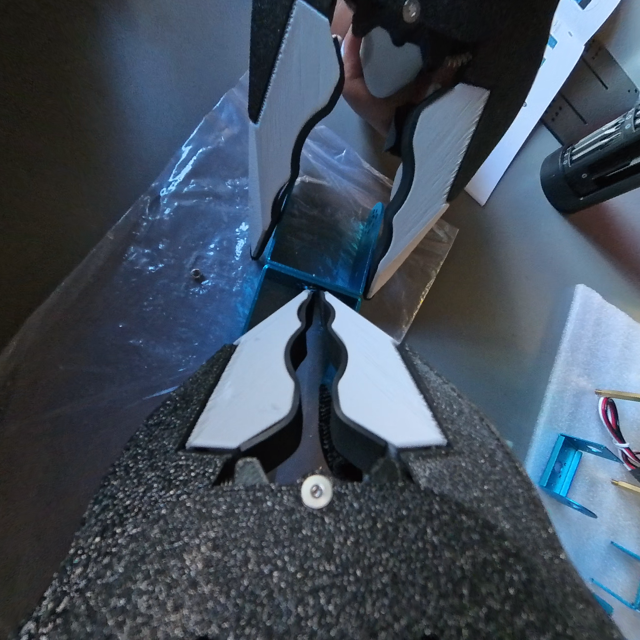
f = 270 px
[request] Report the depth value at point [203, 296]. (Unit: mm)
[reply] Maybe 152 mm.
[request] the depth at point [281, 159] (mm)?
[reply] It's about 120 mm away.
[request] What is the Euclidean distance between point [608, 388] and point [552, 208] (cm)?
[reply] I get 15.8 cm.
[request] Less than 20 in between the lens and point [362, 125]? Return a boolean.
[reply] True
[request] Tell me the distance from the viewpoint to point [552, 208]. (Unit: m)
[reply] 0.229 m or so.
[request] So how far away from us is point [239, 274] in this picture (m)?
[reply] Maybe 0.158 m.
